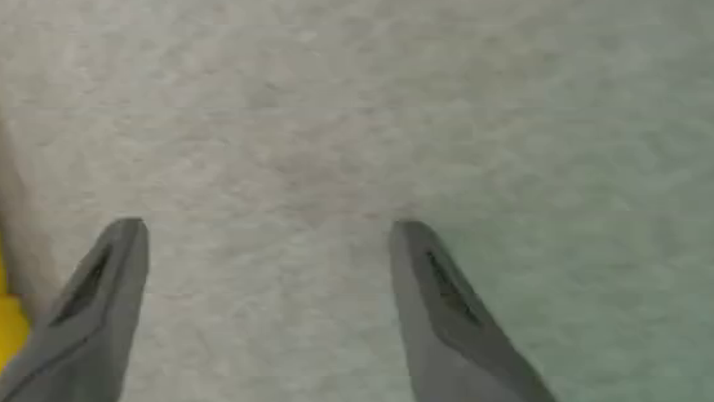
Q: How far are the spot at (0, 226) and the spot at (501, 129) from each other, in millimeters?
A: about 140 mm
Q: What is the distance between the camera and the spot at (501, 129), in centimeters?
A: about 10 cm
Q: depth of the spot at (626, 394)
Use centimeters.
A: about 10 cm
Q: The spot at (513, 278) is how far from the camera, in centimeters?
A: about 10 cm
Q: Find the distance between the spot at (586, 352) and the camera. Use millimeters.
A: about 97 mm
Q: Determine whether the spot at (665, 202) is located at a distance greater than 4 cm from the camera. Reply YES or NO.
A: YES
